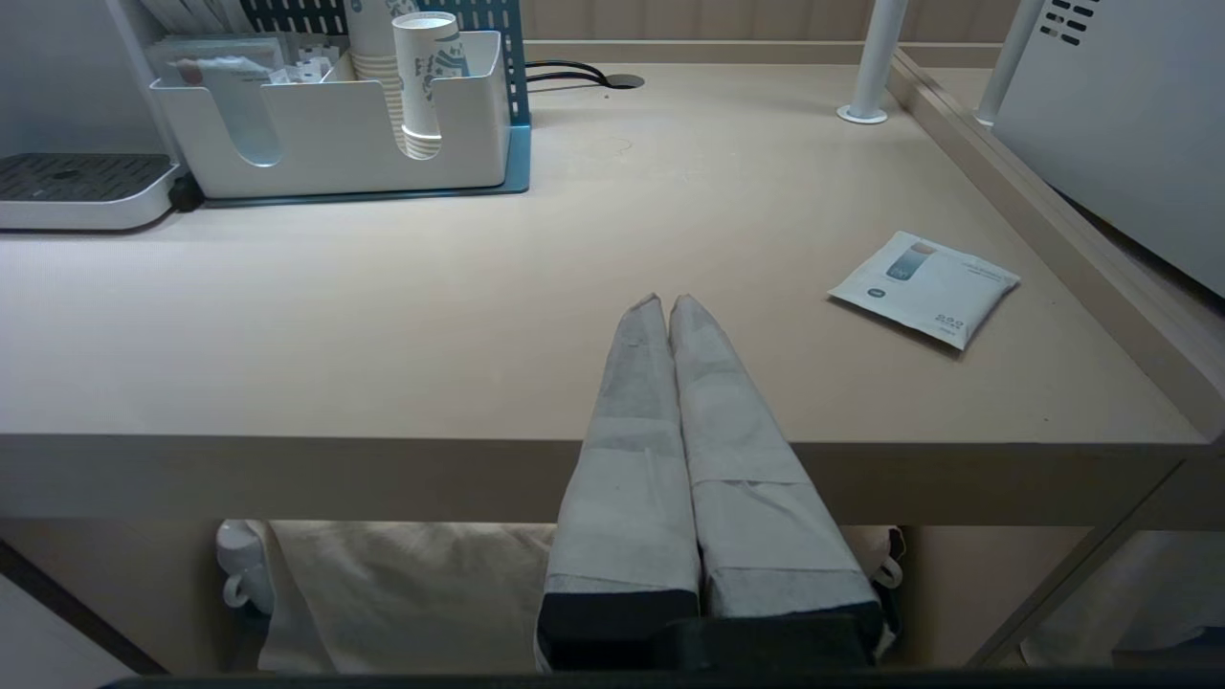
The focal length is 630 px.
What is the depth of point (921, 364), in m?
0.403
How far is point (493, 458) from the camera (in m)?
0.370
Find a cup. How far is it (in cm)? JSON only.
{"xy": [432, 58], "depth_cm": 50.6}
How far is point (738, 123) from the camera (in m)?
0.700
